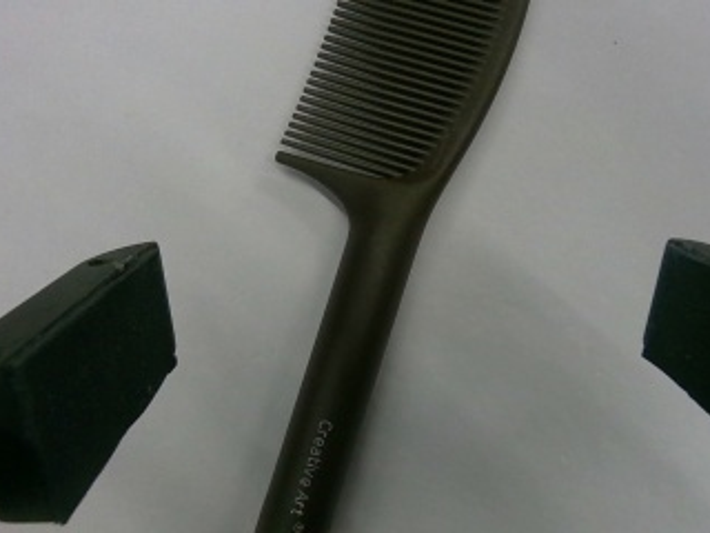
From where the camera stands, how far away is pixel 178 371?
0.142m

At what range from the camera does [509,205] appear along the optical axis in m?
0.138

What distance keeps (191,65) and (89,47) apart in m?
0.031

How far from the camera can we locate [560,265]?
0.450 ft

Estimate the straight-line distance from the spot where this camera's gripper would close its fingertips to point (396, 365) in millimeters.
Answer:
36

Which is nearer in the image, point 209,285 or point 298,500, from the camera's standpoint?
point 298,500

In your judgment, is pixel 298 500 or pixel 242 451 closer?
pixel 298 500

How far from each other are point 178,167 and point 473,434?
0.379 ft

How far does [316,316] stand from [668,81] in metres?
0.123

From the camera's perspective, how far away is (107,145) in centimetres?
14.3

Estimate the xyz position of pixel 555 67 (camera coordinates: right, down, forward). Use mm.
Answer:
(58, -58, 137)

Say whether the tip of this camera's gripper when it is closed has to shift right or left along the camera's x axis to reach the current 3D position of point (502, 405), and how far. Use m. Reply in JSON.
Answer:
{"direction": "right", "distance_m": 0.029}

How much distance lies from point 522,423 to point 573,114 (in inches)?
3.57

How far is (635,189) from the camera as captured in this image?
13.6 cm

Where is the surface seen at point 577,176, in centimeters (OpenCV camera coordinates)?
(6.5, -2.6, 13.7)

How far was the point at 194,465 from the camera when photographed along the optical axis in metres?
0.143

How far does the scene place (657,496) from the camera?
135 millimetres

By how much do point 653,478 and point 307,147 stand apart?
0.451ft

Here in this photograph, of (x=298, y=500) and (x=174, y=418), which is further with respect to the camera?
(x=174, y=418)

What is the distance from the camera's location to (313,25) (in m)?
0.140

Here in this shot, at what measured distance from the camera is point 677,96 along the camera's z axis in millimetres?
135

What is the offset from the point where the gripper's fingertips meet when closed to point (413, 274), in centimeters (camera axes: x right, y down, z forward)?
(0.4, -0.4, 2.7)

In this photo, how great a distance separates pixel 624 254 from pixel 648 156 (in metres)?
0.029

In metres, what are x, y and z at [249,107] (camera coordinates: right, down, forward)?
(-0.030, -0.046, 0.141)

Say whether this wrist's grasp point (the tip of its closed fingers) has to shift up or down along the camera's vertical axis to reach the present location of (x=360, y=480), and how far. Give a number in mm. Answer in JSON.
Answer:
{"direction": "down", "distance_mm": 56}
